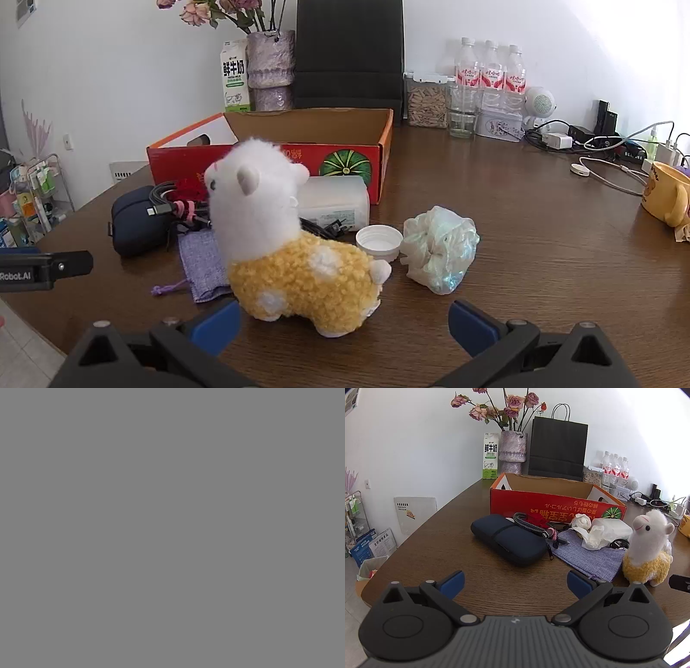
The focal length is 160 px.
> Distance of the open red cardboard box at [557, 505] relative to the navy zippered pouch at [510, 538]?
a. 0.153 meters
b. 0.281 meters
a
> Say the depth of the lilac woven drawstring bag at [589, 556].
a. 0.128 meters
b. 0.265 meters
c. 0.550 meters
b
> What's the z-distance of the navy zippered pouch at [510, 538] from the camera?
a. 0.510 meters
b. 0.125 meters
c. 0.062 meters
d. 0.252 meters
d
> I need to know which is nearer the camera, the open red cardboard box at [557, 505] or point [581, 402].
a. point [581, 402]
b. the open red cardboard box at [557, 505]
b
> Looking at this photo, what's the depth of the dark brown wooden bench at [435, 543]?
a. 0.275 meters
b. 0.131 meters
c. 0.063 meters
a
